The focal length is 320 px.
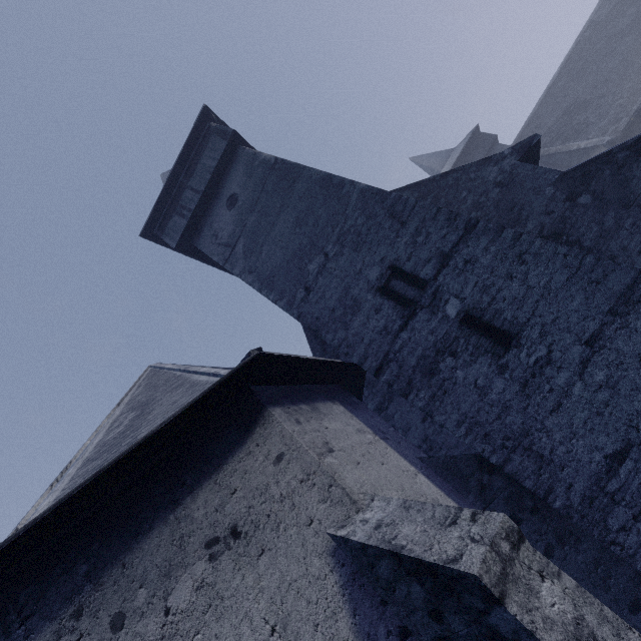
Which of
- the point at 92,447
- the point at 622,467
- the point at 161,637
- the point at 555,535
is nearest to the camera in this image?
the point at 161,637

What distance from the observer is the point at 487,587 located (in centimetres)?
230

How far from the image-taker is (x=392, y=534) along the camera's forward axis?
3.04 metres

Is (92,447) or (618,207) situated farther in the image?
(618,207)

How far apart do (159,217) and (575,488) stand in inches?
470

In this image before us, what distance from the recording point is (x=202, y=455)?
4145mm

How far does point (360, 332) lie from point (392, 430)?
204 centimetres

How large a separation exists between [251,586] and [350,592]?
3.21ft

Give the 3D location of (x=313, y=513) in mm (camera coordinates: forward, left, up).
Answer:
(3586, 73, -2157)

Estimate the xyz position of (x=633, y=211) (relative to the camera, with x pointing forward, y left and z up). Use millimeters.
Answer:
(6375, -6226, 2162)

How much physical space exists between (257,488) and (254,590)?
0.94m

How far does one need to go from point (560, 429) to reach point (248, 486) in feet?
14.2

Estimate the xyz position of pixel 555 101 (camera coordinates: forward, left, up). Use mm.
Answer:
(20922, -15332, 14286)

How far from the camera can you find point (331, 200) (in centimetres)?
735

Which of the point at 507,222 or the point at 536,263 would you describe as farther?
the point at 507,222

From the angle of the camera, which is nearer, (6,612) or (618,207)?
(6,612)

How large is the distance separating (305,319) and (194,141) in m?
7.21

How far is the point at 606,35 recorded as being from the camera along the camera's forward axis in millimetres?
19578

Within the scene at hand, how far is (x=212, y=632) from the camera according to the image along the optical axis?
301 centimetres

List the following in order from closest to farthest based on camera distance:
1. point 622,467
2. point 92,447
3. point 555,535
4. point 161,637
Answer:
point 161,637
point 622,467
point 555,535
point 92,447

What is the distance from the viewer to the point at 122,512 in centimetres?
378

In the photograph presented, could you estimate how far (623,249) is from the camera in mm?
6367

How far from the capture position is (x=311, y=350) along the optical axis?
32.7 ft
